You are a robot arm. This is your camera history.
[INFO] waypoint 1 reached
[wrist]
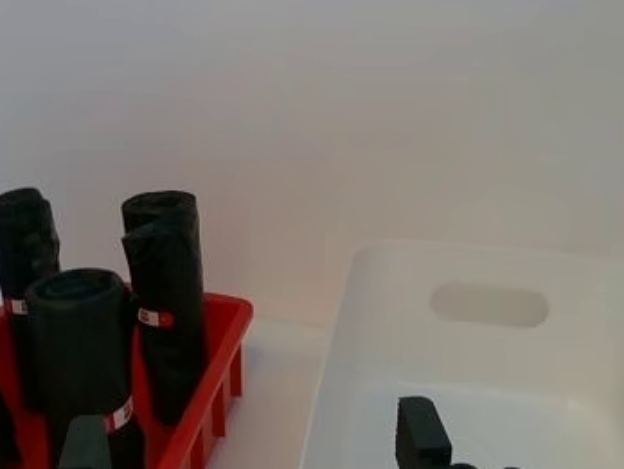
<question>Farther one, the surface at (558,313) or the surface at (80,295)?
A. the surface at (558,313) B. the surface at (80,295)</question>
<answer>A. the surface at (558,313)</answer>
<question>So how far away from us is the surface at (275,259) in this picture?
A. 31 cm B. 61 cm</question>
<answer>B. 61 cm</answer>
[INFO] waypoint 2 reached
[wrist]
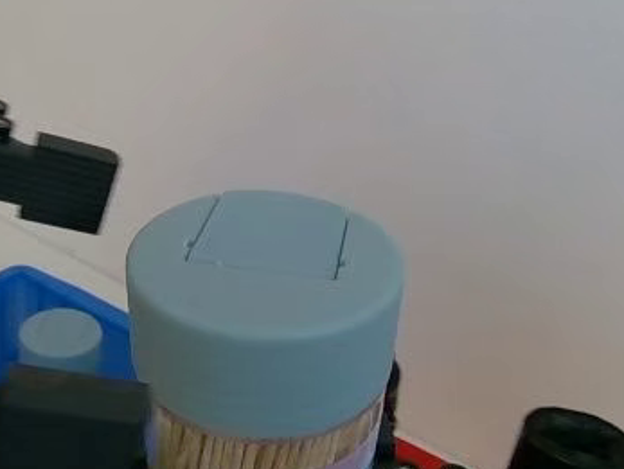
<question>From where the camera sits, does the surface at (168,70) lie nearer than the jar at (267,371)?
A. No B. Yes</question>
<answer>A. No</answer>
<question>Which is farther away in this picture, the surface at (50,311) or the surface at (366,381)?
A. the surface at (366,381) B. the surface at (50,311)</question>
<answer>B. the surface at (50,311)</answer>
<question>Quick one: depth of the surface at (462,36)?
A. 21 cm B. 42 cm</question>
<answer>B. 42 cm</answer>
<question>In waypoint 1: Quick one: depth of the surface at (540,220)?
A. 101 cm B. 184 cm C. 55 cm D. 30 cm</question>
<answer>C. 55 cm</answer>
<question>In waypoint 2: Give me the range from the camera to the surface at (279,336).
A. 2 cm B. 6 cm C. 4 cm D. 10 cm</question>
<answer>D. 10 cm</answer>
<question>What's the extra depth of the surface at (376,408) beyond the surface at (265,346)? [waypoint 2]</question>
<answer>2 cm</answer>
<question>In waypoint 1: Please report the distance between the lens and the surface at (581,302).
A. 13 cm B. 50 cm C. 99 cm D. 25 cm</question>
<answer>B. 50 cm</answer>
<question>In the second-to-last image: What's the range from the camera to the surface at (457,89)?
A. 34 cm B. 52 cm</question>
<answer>B. 52 cm</answer>
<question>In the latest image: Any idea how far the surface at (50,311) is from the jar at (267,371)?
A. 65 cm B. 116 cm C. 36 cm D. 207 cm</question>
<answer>C. 36 cm</answer>
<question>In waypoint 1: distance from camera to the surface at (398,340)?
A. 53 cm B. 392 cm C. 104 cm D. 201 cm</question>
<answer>A. 53 cm</answer>
